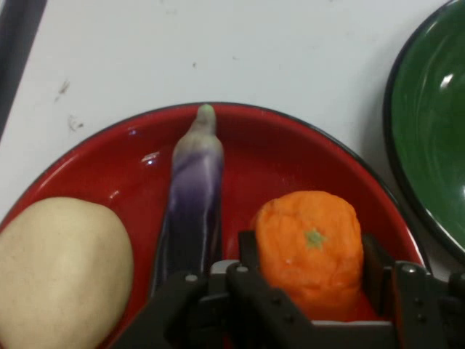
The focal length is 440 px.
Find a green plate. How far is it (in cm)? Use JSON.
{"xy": [425, 90], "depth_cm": 25.7}
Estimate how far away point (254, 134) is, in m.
0.26
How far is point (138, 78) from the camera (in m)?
0.33
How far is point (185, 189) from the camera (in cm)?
23.8
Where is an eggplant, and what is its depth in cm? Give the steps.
Position in the image: (189, 239)
Endpoints: (168, 198), (220, 207)
Span in the image = sqrt((220 - 168)^2 + (207 - 198)^2) = 53 px
Real span: about 2.8 cm
Depth = focal length * real span / span in the image = 440 * 2.8 / 53 = 23.2 cm
